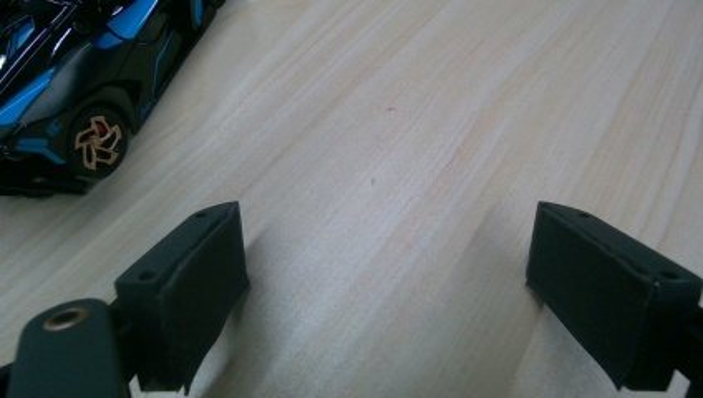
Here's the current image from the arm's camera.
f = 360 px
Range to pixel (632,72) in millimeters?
145
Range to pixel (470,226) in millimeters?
111
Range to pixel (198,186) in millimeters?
117
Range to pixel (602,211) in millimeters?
115
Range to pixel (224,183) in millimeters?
118
